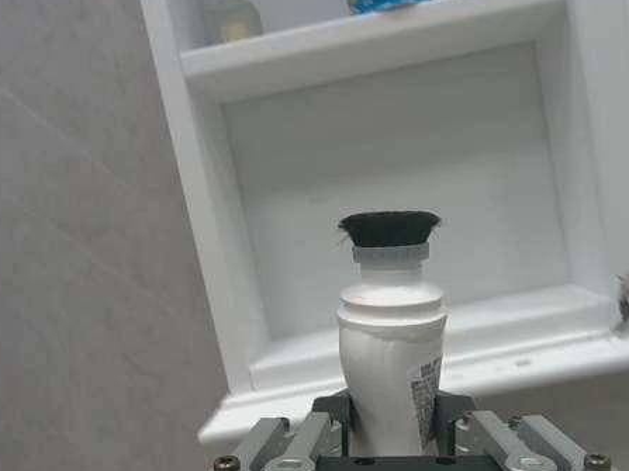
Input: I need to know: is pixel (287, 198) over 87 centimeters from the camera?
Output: no
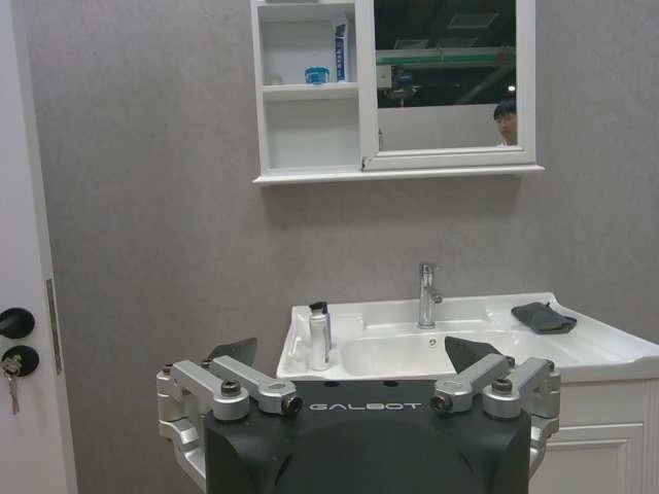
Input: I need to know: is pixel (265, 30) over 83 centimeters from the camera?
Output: yes
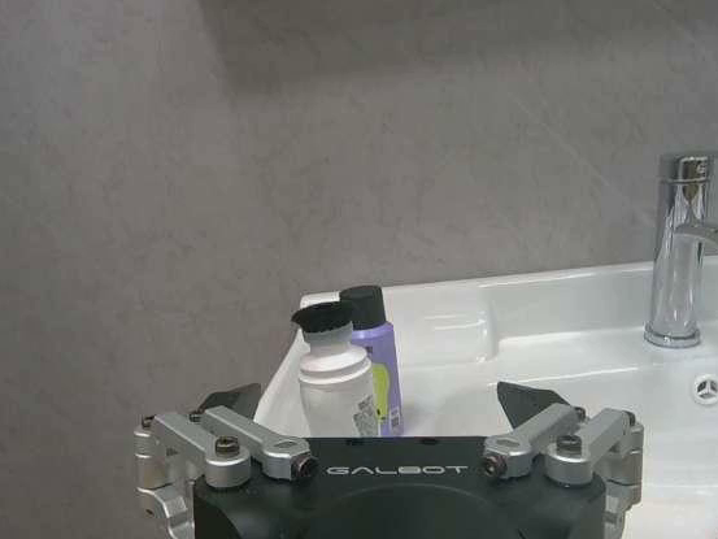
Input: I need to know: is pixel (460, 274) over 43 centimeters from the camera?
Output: yes
